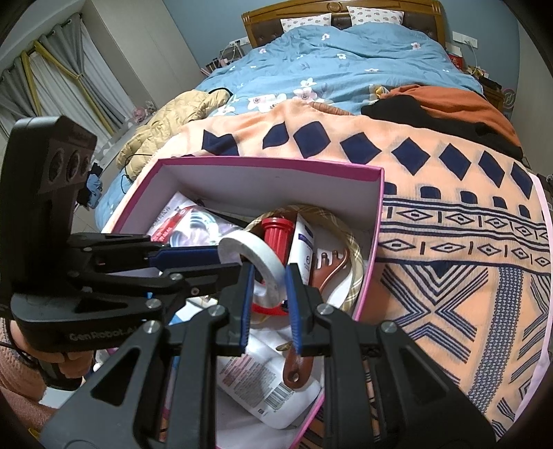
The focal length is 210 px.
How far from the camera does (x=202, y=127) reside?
0.49 meters

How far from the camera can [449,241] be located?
16.8 centimetres

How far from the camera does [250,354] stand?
6.44 inches

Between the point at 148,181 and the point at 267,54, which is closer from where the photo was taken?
the point at 148,181

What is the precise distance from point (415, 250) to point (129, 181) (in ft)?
3.21

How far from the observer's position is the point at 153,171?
26.2 cm

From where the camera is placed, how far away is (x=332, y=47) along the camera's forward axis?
87.6cm

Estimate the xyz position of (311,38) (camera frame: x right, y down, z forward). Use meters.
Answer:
(0.272, -1.125, 0.972)

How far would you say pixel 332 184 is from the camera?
0.559 feet

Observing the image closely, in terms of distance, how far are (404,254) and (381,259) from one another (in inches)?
1.08

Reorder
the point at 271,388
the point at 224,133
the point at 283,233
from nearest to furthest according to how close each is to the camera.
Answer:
the point at 271,388 → the point at 283,233 → the point at 224,133

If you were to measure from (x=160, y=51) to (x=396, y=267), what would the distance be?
259.9 cm

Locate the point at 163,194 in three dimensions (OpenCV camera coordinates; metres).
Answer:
(-0.151, -0.033, 0.279)

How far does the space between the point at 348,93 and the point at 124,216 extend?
61.1cm

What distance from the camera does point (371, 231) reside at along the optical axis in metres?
0.20

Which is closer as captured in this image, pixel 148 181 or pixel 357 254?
pixel 357 254

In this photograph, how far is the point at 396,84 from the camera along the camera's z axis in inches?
18.38

